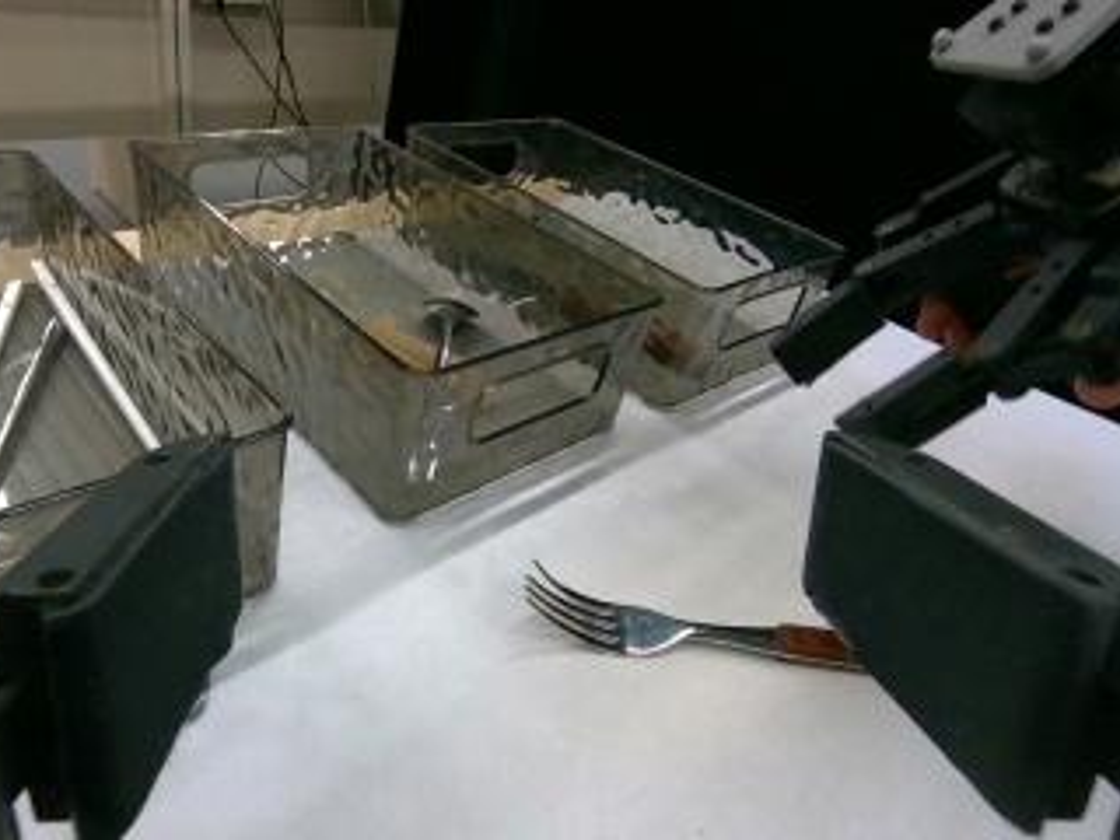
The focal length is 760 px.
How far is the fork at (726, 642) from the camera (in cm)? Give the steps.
Actual size ≈ 13.0 cm
Edges: (525, 596), (853, 671)
Size in the image = √((853 − 525)² + (671 − 596)²) = 336 px
Distance = focal length × actual size ÷ size in the image = 760 × 13.0 ÷ 336 = 29.4 cm
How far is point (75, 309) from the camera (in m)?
0.379
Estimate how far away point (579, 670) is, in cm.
27.3
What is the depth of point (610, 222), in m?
0.591
